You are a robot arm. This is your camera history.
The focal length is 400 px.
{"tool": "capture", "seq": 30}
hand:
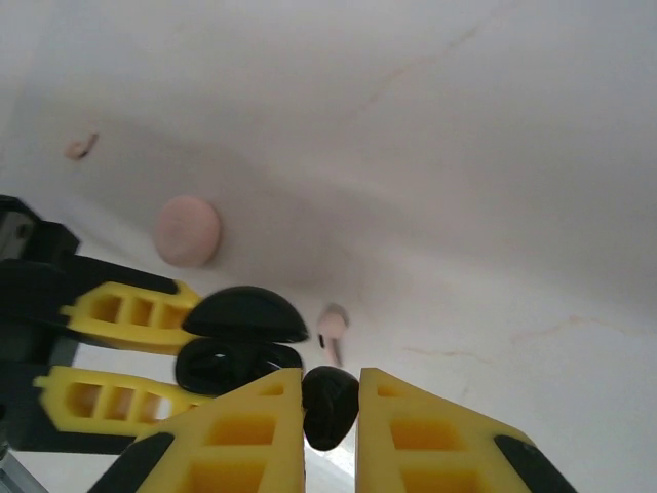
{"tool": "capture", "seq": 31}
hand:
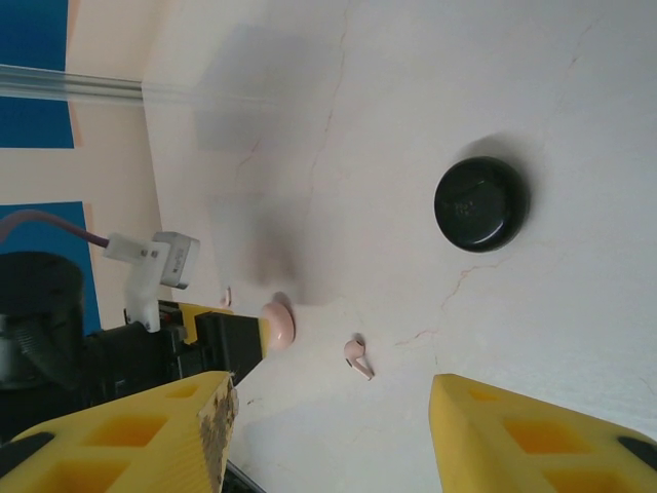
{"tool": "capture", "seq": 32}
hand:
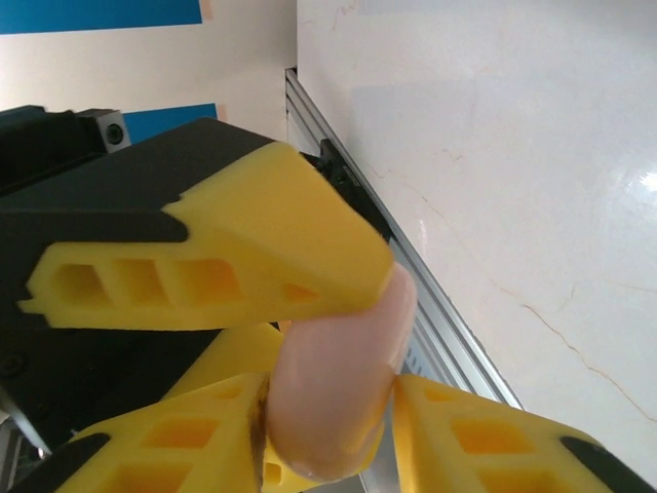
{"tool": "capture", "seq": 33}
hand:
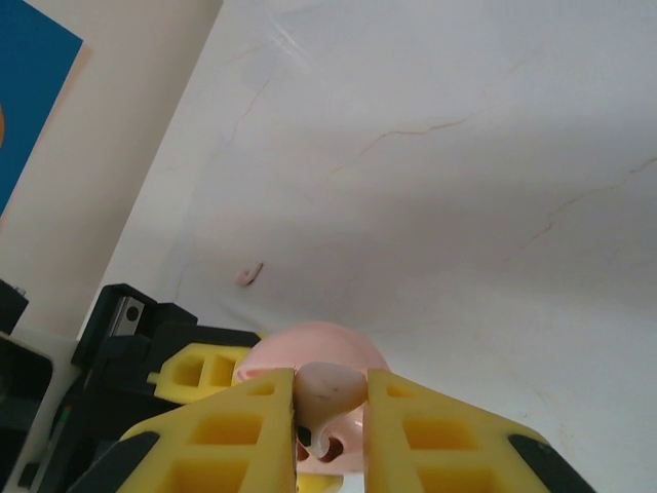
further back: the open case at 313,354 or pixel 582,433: pixel 582,433
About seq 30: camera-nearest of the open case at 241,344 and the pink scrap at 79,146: the open case
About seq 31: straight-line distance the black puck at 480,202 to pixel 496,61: 7.4 cm
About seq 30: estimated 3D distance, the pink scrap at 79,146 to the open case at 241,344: 29.1 cm
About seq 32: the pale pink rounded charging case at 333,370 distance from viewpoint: 7.2 cm
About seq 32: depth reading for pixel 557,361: 22.7 cm
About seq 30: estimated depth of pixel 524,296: 20.0 cm
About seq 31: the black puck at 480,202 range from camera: 19.8 cm
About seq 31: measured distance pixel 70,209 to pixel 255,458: 59.2 cm
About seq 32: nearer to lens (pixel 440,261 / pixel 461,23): pixel 461,23
